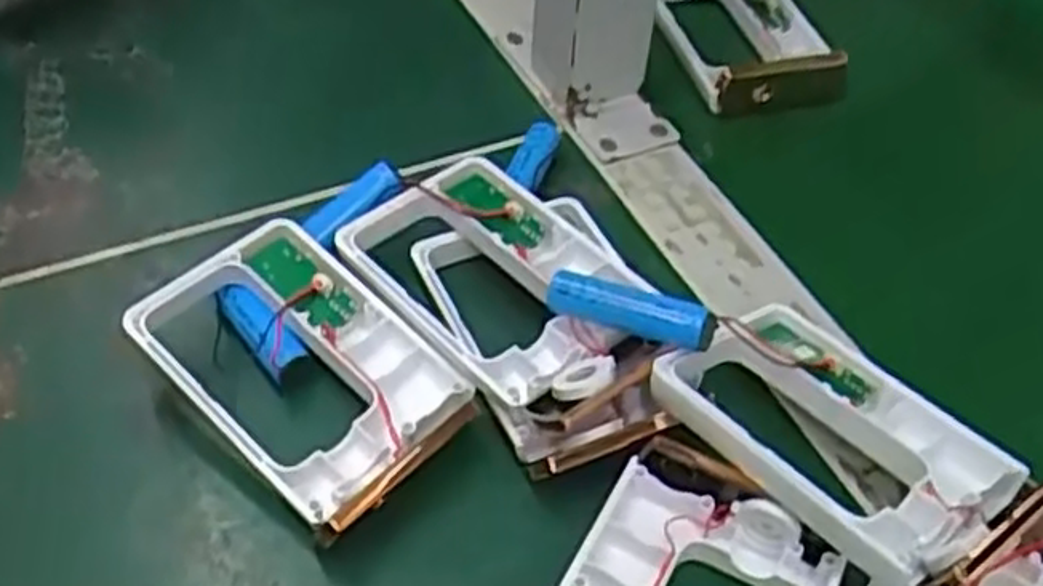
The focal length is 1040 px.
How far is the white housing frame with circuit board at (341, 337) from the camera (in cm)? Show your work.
Edge pixels: (203, 260), (407, 477)
Physical size ≈ 9.4 cm
Apparent size = √((407 − 203)² + (477 − 260)²) = 298 px
Distance = focal length × physical size ÷ apparent size = 1040 × 9.4 ÷ 298 = 32.8 cm
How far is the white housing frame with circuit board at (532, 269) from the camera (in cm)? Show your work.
Edge pixels: (401, 192), (589, 355)
Physical size ≈ 8.3 cm
Apparent size = √((589 − 401)² + (355 − 192)²) = 249 px
Distance = focal length × physical size ÷ apparent size = 1040 × 8.3 ÷ 249 = 34.7 cm
